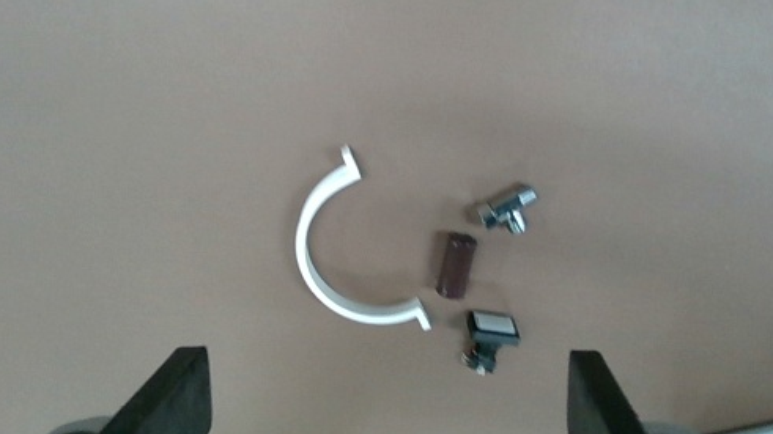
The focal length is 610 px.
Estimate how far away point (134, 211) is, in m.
0.57
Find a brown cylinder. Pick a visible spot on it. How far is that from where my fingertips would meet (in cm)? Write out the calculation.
Where the fingertips would meet: pixel (388, 385), depth ≈ 16.4 cm
Brown cylinder: pixel (458, 257), depth ≈ 59.7 cm
Forward = object depth − fingertip depth = 59.7 − 16.4 = 43.3 cm
Right of the fingertips ≈ 4.2 cm
Down from the fingertips ≈ 3.8 cm
Total distance = √(forward² + right² + down²) = √(43.3² + 4.2² + 3.8²) = 43.7 cm
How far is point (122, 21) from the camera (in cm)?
52.8
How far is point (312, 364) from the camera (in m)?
0.63
